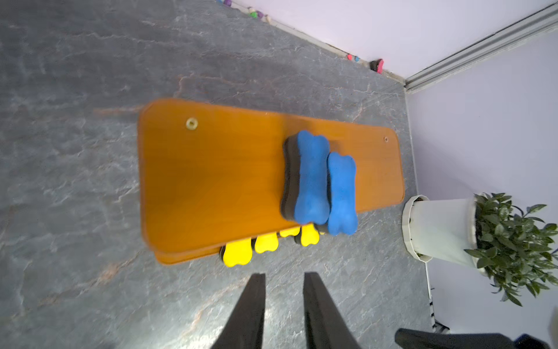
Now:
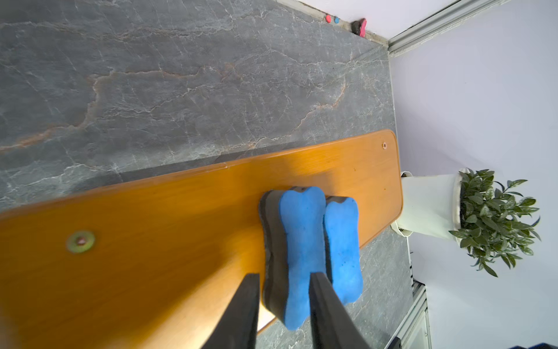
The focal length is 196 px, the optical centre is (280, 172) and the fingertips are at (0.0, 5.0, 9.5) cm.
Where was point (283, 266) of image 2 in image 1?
[296, 177]
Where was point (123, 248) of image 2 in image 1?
[209, 135]
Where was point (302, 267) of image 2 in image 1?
[309, 182]
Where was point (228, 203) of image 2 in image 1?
[265, 135]
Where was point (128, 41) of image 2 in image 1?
[204, 57]
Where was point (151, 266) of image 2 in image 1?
[220, 152]
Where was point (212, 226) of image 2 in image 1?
[254, 145]
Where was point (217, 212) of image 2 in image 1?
[258, 138]
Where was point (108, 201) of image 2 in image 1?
[206, 109]
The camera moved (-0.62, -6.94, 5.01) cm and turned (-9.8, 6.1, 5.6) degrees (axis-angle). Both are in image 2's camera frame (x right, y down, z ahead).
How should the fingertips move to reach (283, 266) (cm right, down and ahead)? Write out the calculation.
In image 1: (296, 177)
Lens distortion: small
Without the rotation = (296, 177) rotated by (9.8, -6.1, -5.6) degrees = (274, 143)
Disparity in y = 143 - 266 = -123 px
Pixels from centre = 143 - 172 = -29 px
Depth = (focal length * move down - pixels from centre * move ahead) / disparity = (196 * (-6.94) - (-29) * 5.01) / (-123) = (-1360.24 - (-145.29)) / (-123) = -1214.95 / (-123) = 9.9 cm
Right of the camera ~ 0.1 cm
Down from the camera ~ 4.4 cm
From the fingertips = (right, down, depth) - fingertips = (0.1, 4.4, 9.9) - (0.0, 5.0, 9.5) = (0.1, -0.6, 0.4) cm
Between the fingers? maybe
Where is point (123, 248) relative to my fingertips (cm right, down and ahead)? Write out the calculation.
In image 1: (209, 135)
Lens distortion: small
Without the rotation = (209, 135) rotated by (9.8, -6.1, -5.6) degrees = (175, 105)
Disparity in y = 105 - 248 = -143 px
Pixels from centre = 105 - 172 = -67 px
Depth = (focal length * move down - pixels from centre * move ahead) / disparity = (196 * (-6.94) - (-67) * 5.01) / (-143) = (-1360.24 - (-335.67)) / (-143) = -1024.57 / (-143) = 7.2 cm
Right of the camera ~ -5.8 cm
Down from the camera ~ 2.6 cm
From the fingertips = (right, down, depth) - fingertips = (-5.8, 2.6, 7.2) - (0.0, 5.0, 9.5) = (-5.8, -2.4, -2.3) cm
Between the fingers? no
